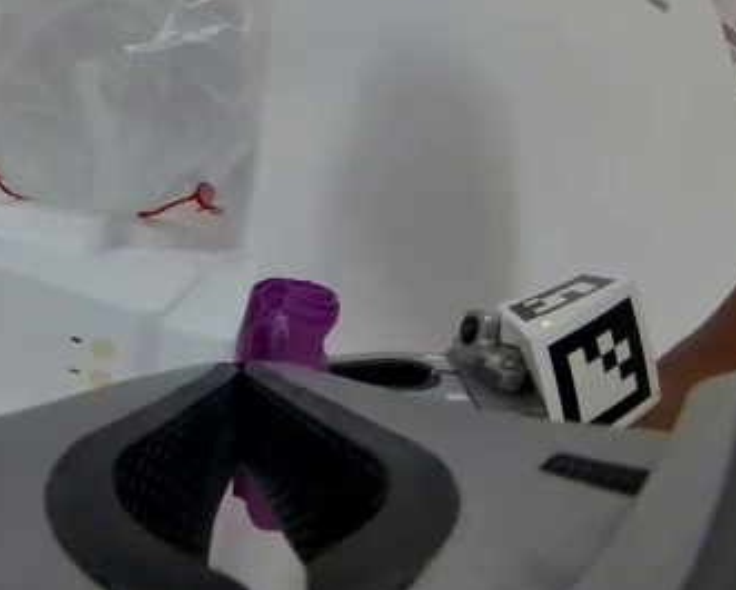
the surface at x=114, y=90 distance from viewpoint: 10.8 cm
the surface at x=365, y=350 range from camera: 45.2 cm
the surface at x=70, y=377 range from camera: 9.8 cm
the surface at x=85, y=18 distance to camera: 8.2 cm
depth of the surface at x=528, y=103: 46.1 cm
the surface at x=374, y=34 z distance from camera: 37.9 cm
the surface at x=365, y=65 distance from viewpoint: 38.3 cm
